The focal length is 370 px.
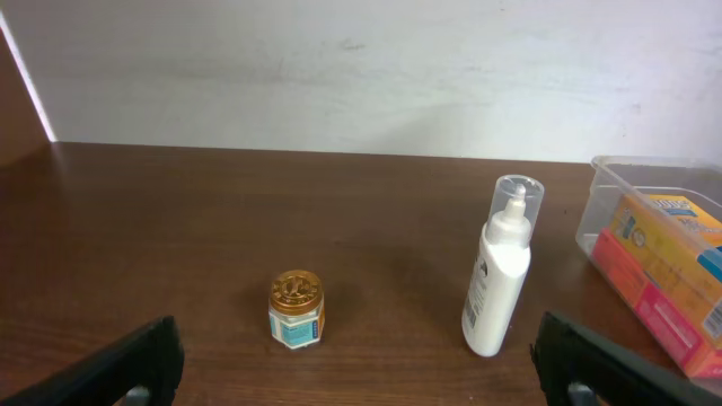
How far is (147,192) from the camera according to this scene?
0.500 m

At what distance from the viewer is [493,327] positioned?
0.272 m

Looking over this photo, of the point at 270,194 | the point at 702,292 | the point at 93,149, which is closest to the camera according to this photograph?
the point at 702,292

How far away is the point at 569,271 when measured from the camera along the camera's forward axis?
38.0 centimetres

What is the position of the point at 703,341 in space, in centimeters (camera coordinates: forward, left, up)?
(26.7, -25.0, -10.1)

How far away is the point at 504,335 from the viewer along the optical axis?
306 millimetres

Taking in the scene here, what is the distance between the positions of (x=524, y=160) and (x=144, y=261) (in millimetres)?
578

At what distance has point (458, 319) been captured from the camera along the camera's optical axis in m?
0.322

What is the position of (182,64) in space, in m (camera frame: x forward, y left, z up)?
(0.563, 0.279, 0.215)

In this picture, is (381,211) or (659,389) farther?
(381,211)

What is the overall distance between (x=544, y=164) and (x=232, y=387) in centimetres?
57.3

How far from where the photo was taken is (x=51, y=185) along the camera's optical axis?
0.513m

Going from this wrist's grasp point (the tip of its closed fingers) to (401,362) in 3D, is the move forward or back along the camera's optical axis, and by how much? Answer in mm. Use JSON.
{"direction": "forward", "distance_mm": 188}

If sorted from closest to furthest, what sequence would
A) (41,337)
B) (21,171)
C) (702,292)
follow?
(702,292) < (41,337) < (21,171)

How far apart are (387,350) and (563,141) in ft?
1.635

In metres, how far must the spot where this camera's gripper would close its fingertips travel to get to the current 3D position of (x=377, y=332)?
0.225

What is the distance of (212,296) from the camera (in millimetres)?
339

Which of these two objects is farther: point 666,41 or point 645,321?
point 666,41

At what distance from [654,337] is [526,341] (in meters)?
0.113

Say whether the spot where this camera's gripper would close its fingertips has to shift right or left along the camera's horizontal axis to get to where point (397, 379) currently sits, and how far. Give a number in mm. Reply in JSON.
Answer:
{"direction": "right", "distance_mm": 27}

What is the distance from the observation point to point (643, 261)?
32.1 cm

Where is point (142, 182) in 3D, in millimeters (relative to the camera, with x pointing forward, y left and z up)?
(525, 318, 31)

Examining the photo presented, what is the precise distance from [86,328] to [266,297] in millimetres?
148

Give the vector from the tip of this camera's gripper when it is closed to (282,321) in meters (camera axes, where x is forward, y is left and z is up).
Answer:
(0.177, 0.059, -0.054)

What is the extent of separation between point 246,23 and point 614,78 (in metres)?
0.556

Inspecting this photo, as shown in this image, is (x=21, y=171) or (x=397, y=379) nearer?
(x=397, y=379)

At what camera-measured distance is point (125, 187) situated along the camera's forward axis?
511 mm
